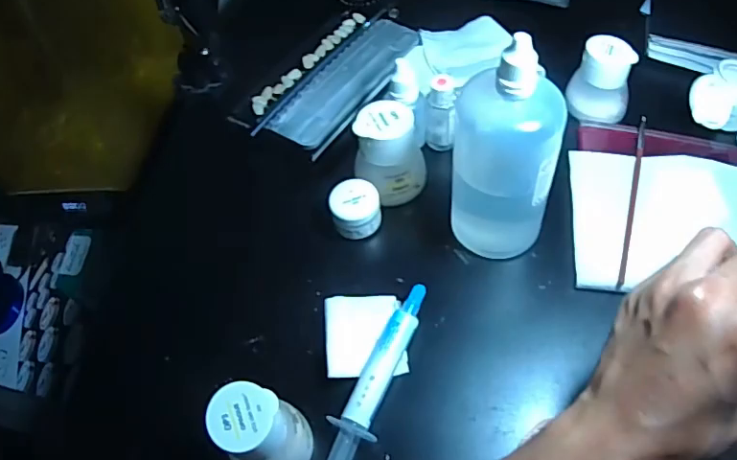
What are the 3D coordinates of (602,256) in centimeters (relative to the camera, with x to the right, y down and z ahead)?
(15.0, 1.5, 36.0)

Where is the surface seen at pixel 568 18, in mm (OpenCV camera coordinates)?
(177, -207, 511)

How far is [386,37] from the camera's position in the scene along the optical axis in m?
0.48

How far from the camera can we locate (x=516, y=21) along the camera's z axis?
512mm

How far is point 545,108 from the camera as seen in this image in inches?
11.77

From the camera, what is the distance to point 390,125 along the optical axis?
373mm

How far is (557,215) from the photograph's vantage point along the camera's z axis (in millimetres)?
384

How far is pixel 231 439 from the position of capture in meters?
0.27

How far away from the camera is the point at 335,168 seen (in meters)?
0.45

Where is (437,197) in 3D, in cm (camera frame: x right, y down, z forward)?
(4.8, -2.3, 41.5)

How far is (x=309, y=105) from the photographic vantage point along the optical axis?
0.44 m

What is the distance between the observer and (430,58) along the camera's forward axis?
488 mm
